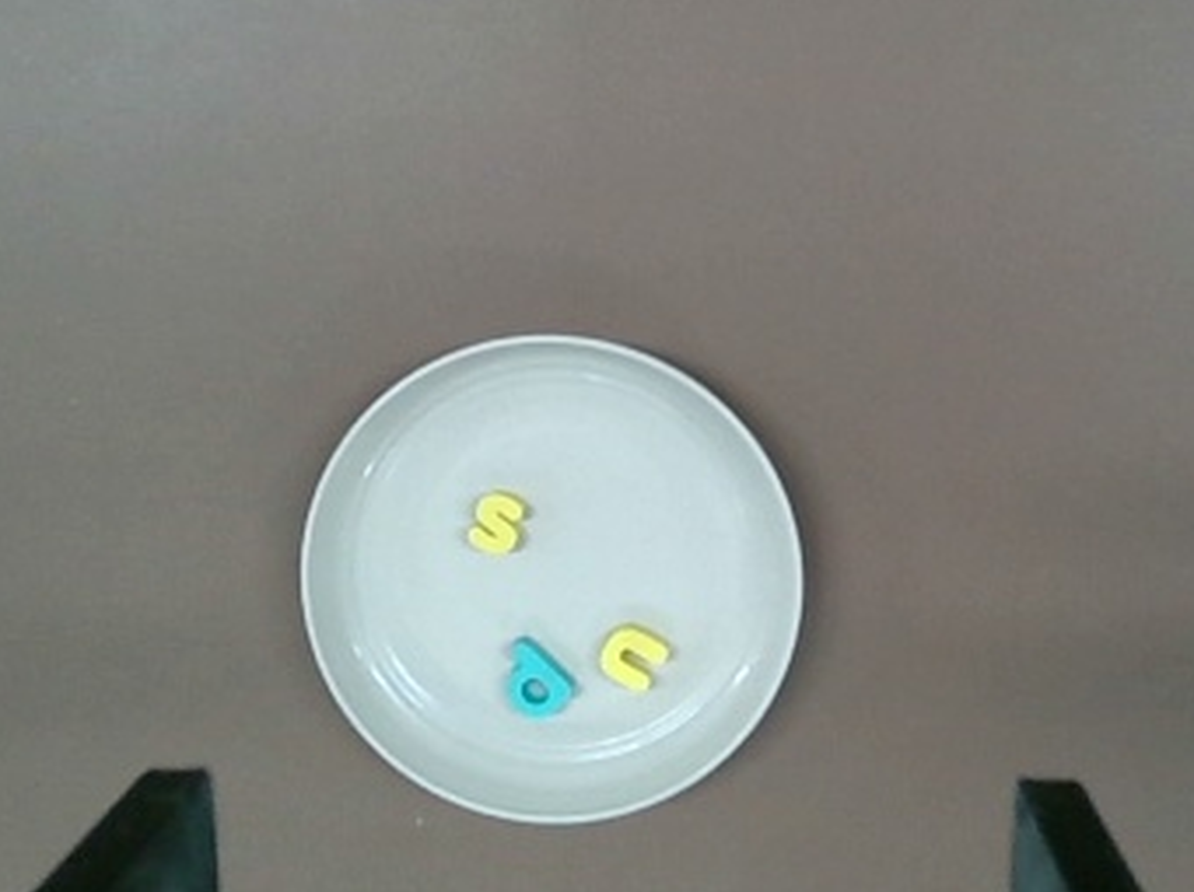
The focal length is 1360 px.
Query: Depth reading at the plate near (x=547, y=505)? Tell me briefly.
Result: The depth is 0.548 metres.
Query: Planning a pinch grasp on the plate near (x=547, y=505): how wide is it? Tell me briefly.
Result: That'd be about 0.197 metres.
